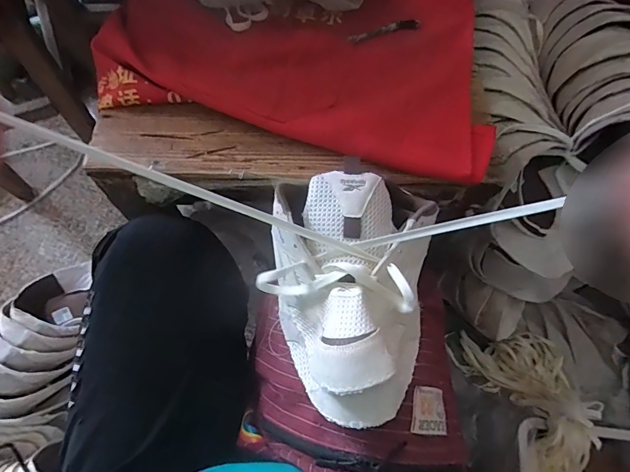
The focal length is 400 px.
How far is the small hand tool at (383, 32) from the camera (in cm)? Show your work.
Edge pixels: (348, 39), (419, 22)
Actual size across the view ~ 8.6 cm
Size in pixels = sqrt((419 - 348)**2 + (39 - 22)**2) = 73 px
Distance = focal length * actual size / size in pixels = 400 * 8.6 / 73 = 47.1 cm
